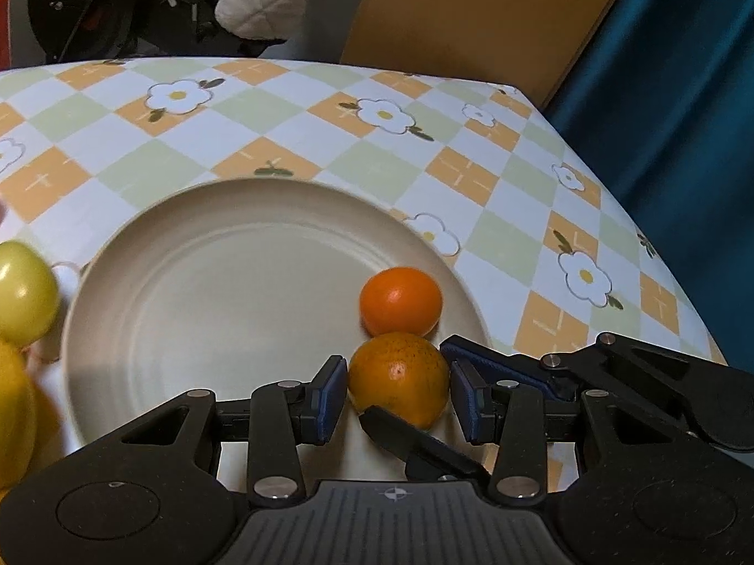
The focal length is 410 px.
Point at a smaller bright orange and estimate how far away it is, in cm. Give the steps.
Location: (400, 302)
Edge pixels: (359, 302), (442, 302)
Span in pixels = 442 - 359 = 83 px
Actual span ≈ 3.9 cm
Distance from the camera = focal length × actual span / span in pixels = 410 × 3.9 / 83 = 19.3 cm
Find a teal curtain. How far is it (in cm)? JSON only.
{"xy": [726, 116], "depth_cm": 36.4}
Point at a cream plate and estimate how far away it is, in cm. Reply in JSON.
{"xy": [213, 281], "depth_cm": 18.9}
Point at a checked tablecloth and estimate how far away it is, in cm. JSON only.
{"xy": [516, 183], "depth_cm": 35.2}
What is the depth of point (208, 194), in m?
0.195
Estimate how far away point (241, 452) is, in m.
0.145
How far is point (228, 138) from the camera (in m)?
0.263
